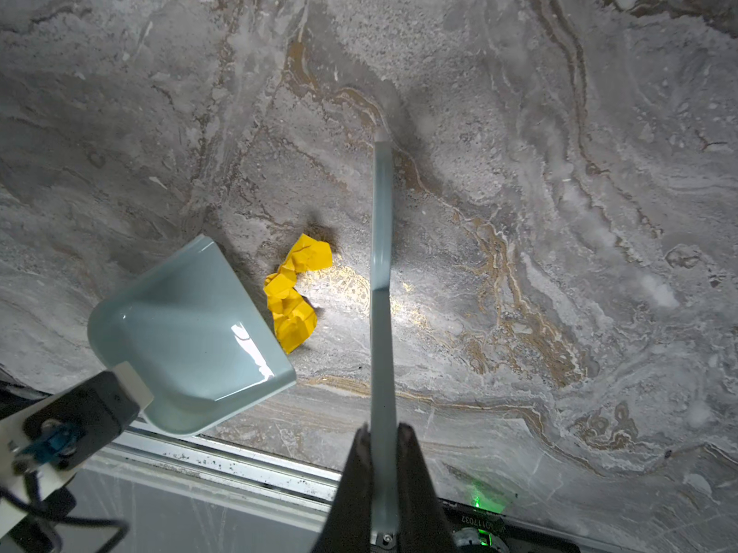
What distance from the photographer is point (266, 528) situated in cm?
36.7

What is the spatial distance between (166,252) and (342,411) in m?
0.20

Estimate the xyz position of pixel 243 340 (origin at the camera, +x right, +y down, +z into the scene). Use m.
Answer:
(-0.108, 0.052, 0.276)

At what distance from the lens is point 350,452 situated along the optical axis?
82 millimetres

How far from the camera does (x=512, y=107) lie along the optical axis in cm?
18.9

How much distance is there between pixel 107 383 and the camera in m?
0.18

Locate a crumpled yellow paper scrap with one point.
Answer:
[290, 295]

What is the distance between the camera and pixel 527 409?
0.26 metres

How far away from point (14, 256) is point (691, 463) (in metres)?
0.62

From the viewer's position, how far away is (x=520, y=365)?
0.818 feet

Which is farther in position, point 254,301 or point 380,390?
point 254,301

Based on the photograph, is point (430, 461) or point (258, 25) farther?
point (430, 461)

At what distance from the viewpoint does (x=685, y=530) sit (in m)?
0.28

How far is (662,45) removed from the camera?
16.6 centimetres

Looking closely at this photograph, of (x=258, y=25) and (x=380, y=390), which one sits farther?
(x=258, y=25)

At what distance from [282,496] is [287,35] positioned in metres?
0.40

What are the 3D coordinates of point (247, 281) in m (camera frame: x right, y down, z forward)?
(-0.101, 0.004, 0.265)

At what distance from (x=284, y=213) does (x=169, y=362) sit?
0.16 m
